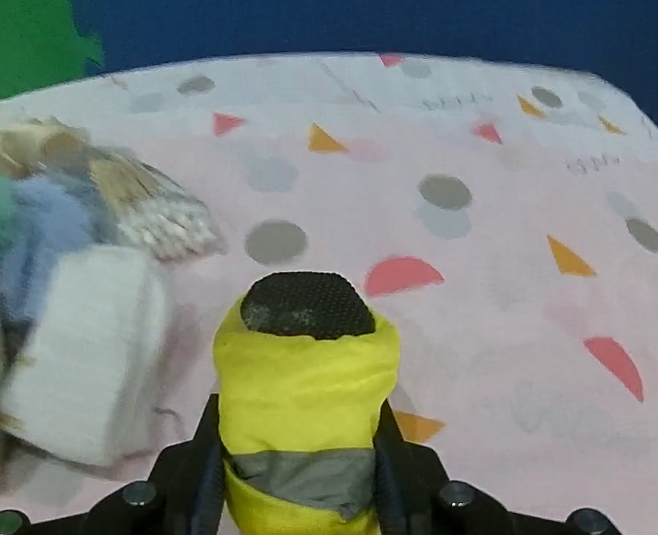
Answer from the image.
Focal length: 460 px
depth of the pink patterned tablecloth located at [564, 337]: 19.2 centimetres
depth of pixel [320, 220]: 24.2 centimetres
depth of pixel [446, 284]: 21.3 centimetres
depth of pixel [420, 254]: 22.6 centimetres
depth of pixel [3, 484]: 13.3 centimetres
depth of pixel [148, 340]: 15.7 centimetres
